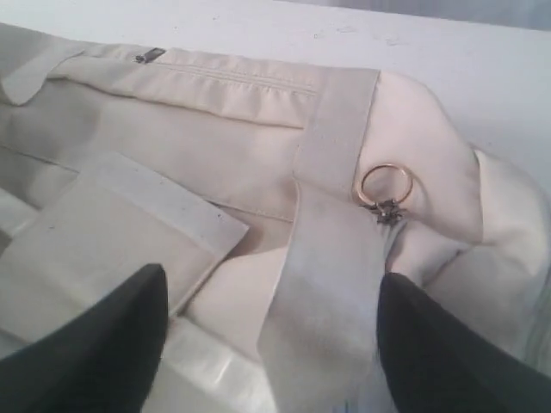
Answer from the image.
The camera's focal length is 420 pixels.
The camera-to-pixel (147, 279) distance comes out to 10.4 cm.
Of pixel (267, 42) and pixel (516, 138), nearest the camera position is pixel (516, 138).
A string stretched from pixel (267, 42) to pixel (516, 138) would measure 22.4 cm.
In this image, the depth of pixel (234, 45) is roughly 40.3 cm.
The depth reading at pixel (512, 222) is 18.5 cm.
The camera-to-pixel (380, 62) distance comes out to 36.2 cm.
